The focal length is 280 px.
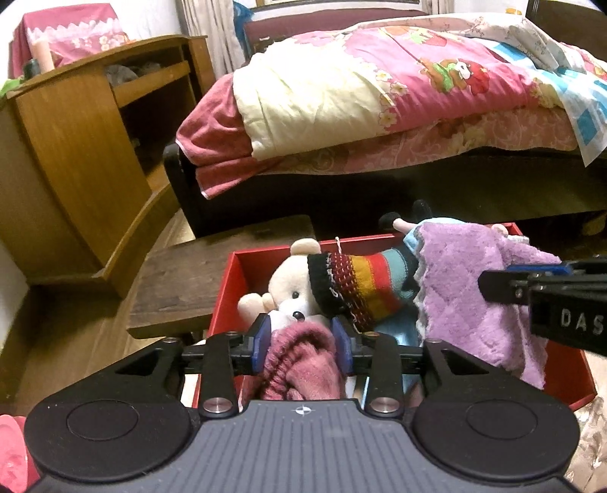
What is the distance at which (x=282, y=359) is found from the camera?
0.411 feet

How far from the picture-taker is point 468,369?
74 mm

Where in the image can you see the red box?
[242,273]

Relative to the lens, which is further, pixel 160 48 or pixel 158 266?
pixel 160 48

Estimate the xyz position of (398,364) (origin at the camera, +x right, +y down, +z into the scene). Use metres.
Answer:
(0.029, 0.034, 0.080)

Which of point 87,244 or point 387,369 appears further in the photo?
point 87,244

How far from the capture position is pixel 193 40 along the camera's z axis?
3.292 ft

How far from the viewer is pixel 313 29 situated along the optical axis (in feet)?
6.141

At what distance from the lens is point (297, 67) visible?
31.6 centimetres

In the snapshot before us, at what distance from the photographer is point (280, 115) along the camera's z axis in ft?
1.028

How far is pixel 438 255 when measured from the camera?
15.5cm

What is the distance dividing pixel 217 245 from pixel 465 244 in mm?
331

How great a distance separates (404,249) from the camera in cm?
18.1

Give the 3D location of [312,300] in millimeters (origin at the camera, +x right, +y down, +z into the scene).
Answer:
(8, 35, 219)

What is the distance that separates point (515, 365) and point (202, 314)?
305 mm

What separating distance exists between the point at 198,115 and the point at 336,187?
0.227 metres

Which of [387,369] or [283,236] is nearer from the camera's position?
[387,369]

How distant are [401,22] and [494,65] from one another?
37.8cm

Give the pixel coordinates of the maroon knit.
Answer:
[303, 364]
